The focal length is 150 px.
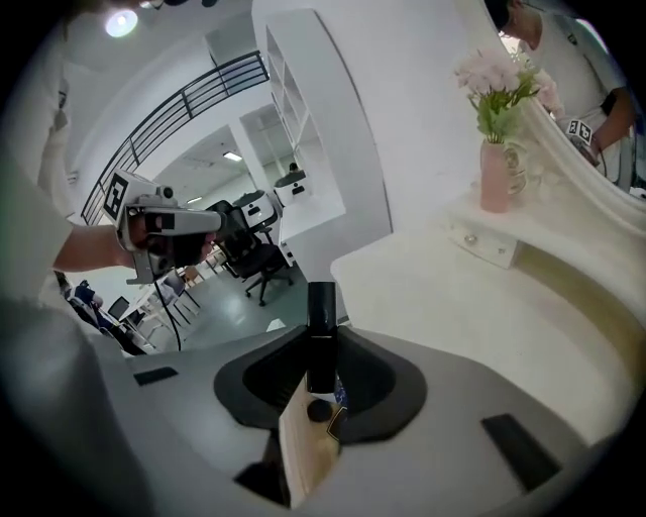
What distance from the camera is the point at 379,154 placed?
2.101 feet

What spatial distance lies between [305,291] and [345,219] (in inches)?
40.28

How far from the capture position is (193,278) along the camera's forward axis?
10.134 feet

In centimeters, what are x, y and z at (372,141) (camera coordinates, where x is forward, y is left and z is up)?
(61.5, -23.9, 54.3)

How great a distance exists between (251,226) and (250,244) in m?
0.284

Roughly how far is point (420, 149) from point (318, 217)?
586 mm

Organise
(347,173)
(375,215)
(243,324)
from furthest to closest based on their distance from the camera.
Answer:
(243,324), (375,215), (347,173)

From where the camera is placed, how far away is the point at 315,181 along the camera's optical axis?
130.0cm

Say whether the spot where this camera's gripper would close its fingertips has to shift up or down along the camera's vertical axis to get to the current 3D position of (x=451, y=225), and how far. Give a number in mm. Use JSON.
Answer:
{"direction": "up", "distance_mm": 122}

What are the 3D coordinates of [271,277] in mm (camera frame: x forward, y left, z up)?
(1820, 640, -270)

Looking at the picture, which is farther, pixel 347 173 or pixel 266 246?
pixel 266 246

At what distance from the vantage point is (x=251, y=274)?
1.410m

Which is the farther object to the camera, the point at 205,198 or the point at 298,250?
the point at 205,198

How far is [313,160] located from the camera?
120.9 cm

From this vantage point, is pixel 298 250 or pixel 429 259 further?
pixel 298 250

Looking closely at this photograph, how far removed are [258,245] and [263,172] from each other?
1393 millimetres

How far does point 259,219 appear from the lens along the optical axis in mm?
1968

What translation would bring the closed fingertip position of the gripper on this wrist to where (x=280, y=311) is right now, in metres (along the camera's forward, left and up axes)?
(1.351, 0.424, -0.513)

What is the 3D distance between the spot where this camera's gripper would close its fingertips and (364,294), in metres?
0.217

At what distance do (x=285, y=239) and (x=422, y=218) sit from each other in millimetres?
646

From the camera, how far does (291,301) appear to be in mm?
1522

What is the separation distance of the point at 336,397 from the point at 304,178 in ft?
6.861

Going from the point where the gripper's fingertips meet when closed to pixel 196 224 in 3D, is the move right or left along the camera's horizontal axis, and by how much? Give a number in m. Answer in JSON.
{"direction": "left", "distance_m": 0.140}

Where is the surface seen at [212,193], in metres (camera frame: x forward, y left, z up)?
(3.661, 3.169, 1.778)

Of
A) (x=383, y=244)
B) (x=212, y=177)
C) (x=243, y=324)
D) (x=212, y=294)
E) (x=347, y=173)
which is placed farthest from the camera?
(x=212, y=177)

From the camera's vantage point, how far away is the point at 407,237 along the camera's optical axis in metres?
0.398

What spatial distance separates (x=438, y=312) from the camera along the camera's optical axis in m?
0.206
